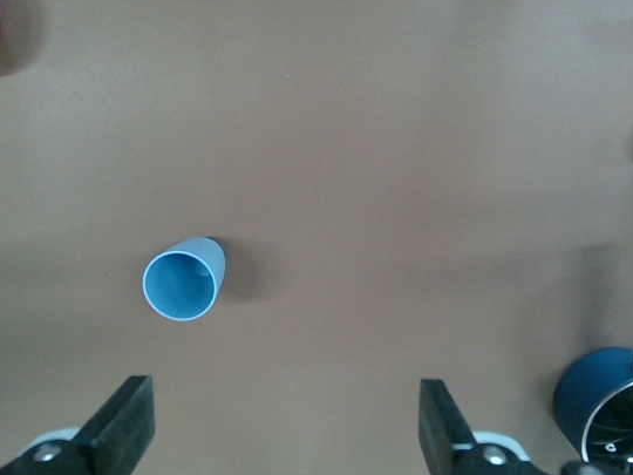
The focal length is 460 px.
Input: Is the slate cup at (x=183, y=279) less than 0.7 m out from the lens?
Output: Yes
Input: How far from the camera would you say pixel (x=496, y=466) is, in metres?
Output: 0.101 m, roughly.
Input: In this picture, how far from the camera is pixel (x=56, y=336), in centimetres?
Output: It's roughly 60.5 cm from the lens.
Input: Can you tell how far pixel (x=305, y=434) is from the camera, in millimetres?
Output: Around 638 mm.
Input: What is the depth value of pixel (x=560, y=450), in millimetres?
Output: The camera is 644 mm from pixel (x=560, y=450).
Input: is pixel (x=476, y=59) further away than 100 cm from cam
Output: No
